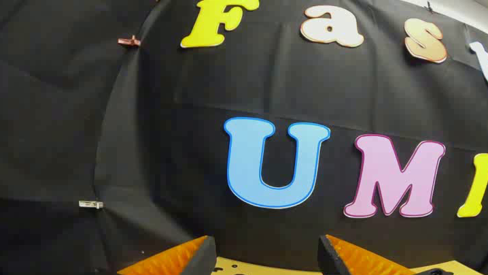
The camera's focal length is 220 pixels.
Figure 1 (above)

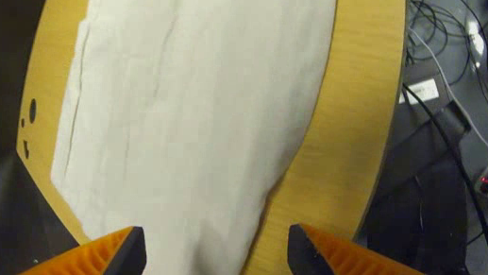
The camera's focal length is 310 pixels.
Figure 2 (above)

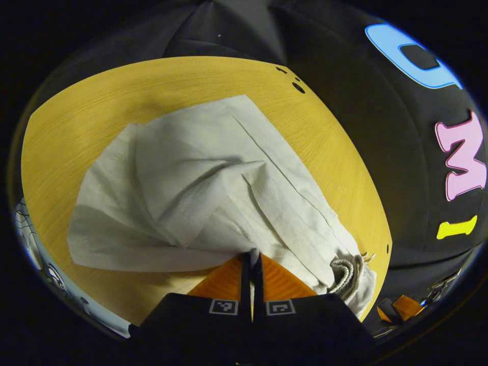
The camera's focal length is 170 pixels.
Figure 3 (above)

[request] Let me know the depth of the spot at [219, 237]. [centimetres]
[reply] 13.0 centimetres.
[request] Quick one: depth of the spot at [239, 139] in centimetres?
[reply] 18.6 centimetres.
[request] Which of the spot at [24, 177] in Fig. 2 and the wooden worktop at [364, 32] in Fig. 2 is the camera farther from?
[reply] The spot at [24, 177] in Fig. 2.
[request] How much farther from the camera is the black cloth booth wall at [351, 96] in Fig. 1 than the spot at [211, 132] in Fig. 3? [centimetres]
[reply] 47.1 centimetres.
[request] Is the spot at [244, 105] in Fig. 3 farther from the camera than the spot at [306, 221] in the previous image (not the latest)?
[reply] Yes.
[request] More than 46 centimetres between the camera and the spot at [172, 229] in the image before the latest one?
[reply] No.
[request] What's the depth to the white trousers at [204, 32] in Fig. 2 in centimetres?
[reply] 21.6 centimetres.
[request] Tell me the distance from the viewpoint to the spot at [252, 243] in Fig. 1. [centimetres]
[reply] 73.7 centimetres.
